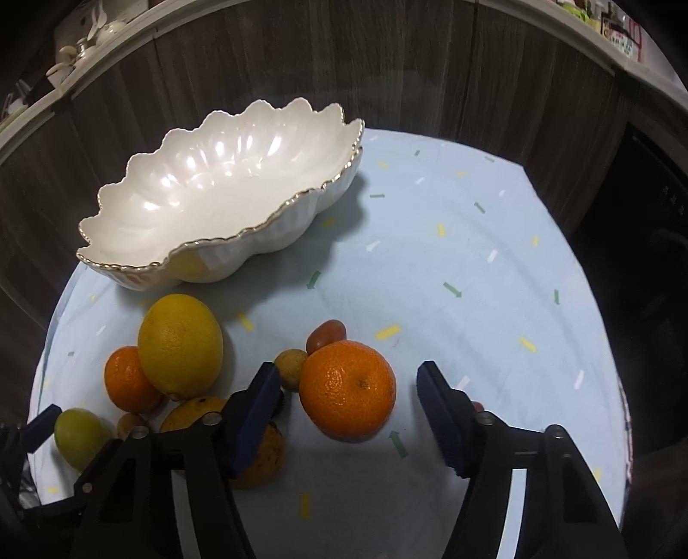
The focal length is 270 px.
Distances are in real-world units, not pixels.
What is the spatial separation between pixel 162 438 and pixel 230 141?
1.089ft

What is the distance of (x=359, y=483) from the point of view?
0.11m

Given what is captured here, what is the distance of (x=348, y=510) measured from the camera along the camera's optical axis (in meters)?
0.10

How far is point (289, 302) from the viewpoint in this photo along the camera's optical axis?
0.17 m

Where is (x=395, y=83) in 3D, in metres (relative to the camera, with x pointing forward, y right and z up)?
(0.351, 0.084, 0.377)

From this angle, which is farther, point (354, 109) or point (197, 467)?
point (354, 109)

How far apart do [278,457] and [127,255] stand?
0.22 m

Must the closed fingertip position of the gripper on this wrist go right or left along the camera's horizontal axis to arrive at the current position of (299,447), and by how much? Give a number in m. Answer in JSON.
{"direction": "left", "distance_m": 0.027}

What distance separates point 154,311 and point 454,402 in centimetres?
15.0

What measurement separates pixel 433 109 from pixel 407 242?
1.228 feet

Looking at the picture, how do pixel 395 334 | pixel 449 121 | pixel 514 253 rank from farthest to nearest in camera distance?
pixel 449 121
pixel 514 253
pixel 395 334

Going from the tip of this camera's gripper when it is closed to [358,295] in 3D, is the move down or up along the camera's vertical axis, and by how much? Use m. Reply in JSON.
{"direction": "up", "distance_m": 0.038}

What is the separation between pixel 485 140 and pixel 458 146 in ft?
0.68

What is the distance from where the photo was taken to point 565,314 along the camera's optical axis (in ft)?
0.50

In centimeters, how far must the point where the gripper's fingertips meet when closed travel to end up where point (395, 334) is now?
4.3

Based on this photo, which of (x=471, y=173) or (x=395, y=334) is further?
(x=471, y=173)

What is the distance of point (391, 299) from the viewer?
6.82 inches

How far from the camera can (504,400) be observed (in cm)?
12.9

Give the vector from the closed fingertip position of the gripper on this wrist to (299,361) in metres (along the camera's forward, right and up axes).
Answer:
(0.006, -0.027, 0.002)

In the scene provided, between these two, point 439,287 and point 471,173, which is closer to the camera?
point 439,287

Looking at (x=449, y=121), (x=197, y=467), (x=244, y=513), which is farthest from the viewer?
(x=449, y=121)

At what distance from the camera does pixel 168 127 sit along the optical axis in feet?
1.30

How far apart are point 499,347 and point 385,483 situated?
0.350ft

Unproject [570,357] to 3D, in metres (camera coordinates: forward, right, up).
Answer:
(0.135, 0.157, -0.043)

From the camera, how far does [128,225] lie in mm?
202

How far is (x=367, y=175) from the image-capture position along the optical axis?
0.852 feet

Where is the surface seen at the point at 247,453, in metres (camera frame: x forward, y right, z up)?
(0.071, -0.033, -0.051)
